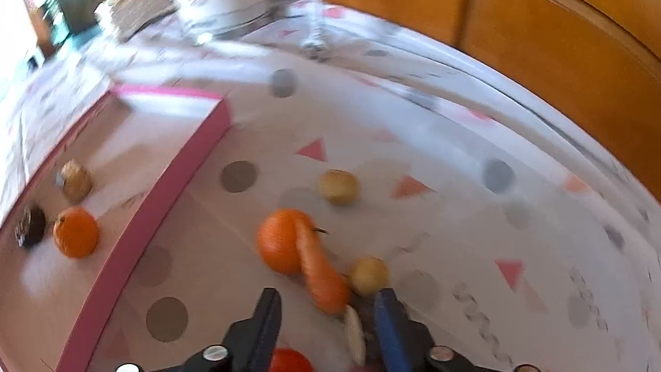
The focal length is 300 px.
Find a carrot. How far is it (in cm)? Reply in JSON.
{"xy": [327, 285], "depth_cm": 16.2}
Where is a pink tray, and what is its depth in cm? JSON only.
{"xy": [142, 182], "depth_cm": 22.4}
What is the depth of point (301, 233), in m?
0.164
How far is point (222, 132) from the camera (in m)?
0.247
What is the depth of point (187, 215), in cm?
20.8
